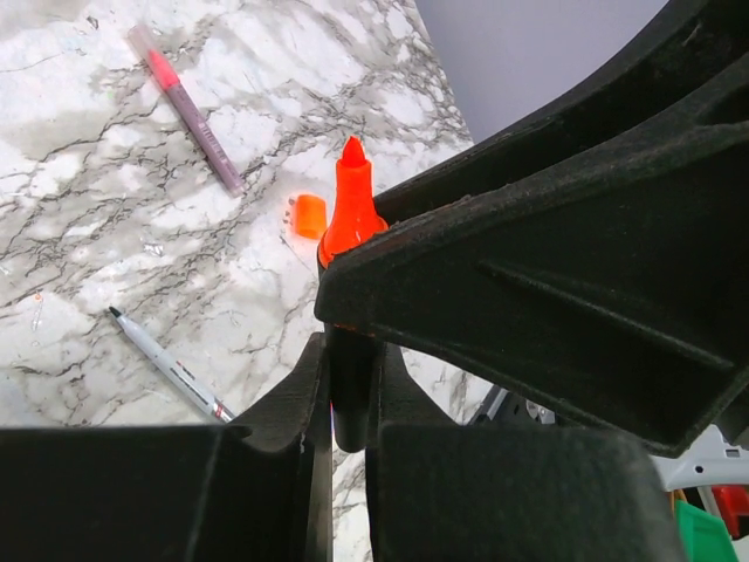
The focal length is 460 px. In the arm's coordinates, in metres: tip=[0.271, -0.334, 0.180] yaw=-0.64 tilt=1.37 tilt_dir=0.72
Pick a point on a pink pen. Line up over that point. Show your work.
Pink pen: at (142, 38)
Spot straight below the gripper: (149, 401)
Offset right in the image ~ -0.054 m
Offset up in the image ~ 0.230 m
Image right, in the arm's axes = (cos(yaw), sin(yaw)) = (cos(-0.64), sin(-0.64)) = (0.802, -0.597)
Image up, in the arm's axes = (-sin(yaw), cos(yaw)) = (0.597, 0.802)
Move = offset right * image right + offset up * image up = -0.054 * (0.802, -0.597) + 0.230 * (0.597, 0.802) = (0.094, 0.217) m
New position = tip + move = (0.271, -0.334) + (0.094, 0.217) = (0.365, -0.117) m
Length of the move = sqrt(0.094**2 + 0.217**2) = 0.236 m
Already lined up (within 0.02 m)? 0.236 >= 0.02, so no
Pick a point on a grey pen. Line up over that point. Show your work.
Grey pen: at (176, 371)
Spot straight below the gripper: (149, 401)
Offset right in the image ~ 0.008 m
Offset up in the image ~ 0.017 m
Image right, in the arm's axes = (cos(yaw), sin(yaw)) = (cos(-0.64), sin(-0.64)) = (0.802, -0.597)
Image up, in the arm's axes = (-sin(yaw), cos(yaw)) = (0.597, 0.802)
Move = offset right * image right + offset up * image up = 0.008 * (0.802, -0.597) + 0.017 * (0.597, 0.802) = (0.017, 0.009) m
New position = tip + move = (0.271, -0.334) + (0.017, 0.009) = (0.288, -0.325) m
Length of the move = sqrt(0.017**2 + 0.009**2) = 0.019 m
Already lined up (within 0.02 m)? 0.019 < 0.02, so yes
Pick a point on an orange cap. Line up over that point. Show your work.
Orange cap: at (308, 211)
Spot straight below the gripper: (149, 401)
Offset right in the image ~ 0.087 m
Offset up in the image ~ 0.157 m
Image right, in the arm's axes = (cos(yaw), sin(yaw)) = (cos(-0.64), sin(-0.64)) = (0.802, -0.597)
Image up, in the arm's axes = (-sin(yaw), cos(yaw)) = (0.597, 0.802)
Move = offset right * image right + offset up * image up = 0.087 * (0.802, -0.597) + 0.157 * (0.597, 0.802) = (0.164, 0.074) m
New position = tip + move = (0.271, -0.334) + (0.164, 0.074) = (0.435, -0.260) m
Length of the move = sqrt(0.164**2 + 0.074**2) = 0.180 m
Already lined up (within 0.02 m)? 0.180 >= 0.02, so no
